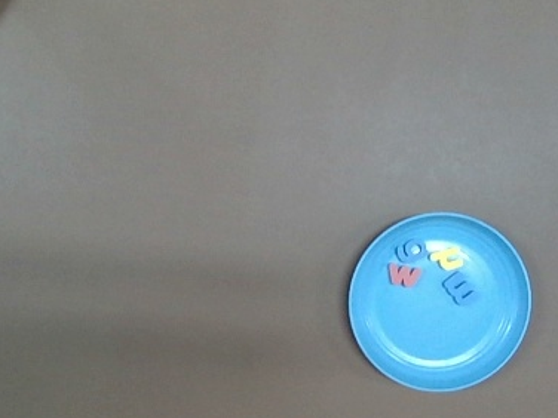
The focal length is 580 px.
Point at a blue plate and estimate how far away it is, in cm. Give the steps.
Location: (440, 286)
Edges: (349, 302), (530, 302)
Size in pixels = 530 - 349 = 181 px
True size ≈ 19.5 cm
Distance from the camera = focal length * true size / size in pixels = 580 * 19.5 / 181 = 62.5 cm
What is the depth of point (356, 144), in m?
0.63
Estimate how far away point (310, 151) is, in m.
0.63
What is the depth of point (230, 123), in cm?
62.8
